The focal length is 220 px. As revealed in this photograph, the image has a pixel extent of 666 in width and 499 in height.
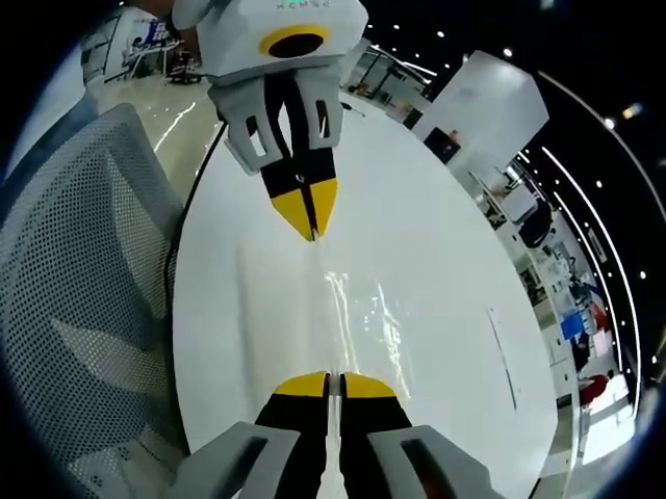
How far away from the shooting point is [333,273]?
0.28 m

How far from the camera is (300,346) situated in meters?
0.21

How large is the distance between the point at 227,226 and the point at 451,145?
2.54 meters

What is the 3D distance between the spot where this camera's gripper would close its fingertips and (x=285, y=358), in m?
0.10

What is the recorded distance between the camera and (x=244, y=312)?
19.9cm

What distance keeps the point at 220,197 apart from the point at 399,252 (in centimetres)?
29.9

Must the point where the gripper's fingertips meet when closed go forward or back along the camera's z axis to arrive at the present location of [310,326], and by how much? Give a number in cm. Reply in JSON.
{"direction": "forward", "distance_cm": 9.6}

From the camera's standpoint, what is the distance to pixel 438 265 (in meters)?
0.41

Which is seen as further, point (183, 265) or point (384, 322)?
point (384, 322)

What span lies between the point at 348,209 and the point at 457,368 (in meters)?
0.33

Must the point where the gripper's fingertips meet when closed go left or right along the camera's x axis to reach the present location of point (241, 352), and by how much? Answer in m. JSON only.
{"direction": "left", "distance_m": 0.096}

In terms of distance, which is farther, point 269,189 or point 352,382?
point 269,189

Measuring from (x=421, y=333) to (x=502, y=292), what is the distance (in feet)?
1.57

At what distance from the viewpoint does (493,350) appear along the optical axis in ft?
1.19

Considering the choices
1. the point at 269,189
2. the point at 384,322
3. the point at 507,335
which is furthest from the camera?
the point at 507,335

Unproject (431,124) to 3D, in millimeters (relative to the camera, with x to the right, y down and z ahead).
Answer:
(1239, -1781, 2172)

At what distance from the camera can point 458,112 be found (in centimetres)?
183.1

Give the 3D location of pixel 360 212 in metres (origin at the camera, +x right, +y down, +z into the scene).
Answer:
(0.048, -0.092, 0.384)

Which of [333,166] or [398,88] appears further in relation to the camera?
[398,88]

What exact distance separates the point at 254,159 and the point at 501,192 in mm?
2753

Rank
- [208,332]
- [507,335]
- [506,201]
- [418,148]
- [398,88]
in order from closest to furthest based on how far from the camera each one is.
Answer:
[208,332]
[507,335]
[418,148]
[506,201]
[398,88]

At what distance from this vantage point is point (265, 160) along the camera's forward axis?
12.3 cm

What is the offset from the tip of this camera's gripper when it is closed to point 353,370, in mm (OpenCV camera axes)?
(9, 61, 89)

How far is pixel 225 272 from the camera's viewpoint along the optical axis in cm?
21.2

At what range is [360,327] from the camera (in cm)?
25.1

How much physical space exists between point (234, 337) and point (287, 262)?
109 millimetres

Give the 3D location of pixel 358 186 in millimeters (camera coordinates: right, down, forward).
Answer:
(51, -161, 435)
